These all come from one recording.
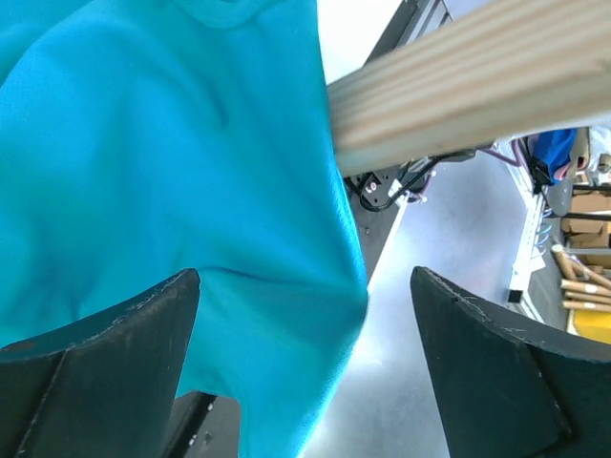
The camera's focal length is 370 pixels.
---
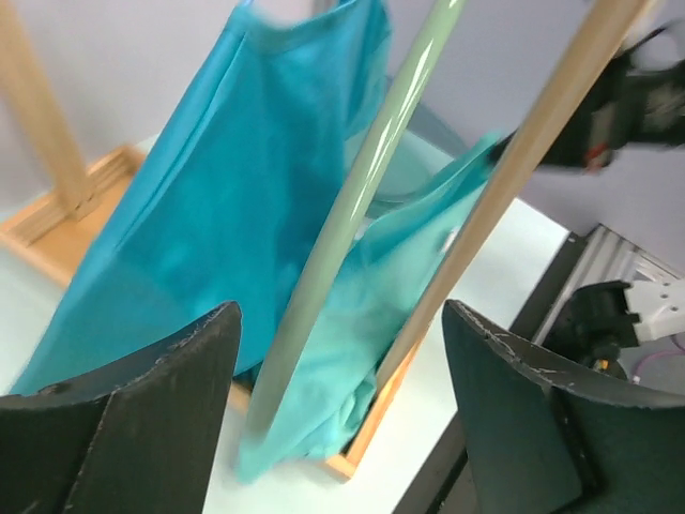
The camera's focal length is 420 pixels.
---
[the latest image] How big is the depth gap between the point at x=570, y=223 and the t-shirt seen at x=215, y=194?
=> about 0.593 m
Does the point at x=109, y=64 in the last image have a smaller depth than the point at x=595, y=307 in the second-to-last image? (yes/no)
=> yes
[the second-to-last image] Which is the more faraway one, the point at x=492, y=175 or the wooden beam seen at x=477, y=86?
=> the point at x=492, y=175
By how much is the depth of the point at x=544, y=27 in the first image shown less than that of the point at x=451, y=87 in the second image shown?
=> 0.745 m
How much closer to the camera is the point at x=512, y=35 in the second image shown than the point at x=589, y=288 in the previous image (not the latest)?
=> 2.697 m
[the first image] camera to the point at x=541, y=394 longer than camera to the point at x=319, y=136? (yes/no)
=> no
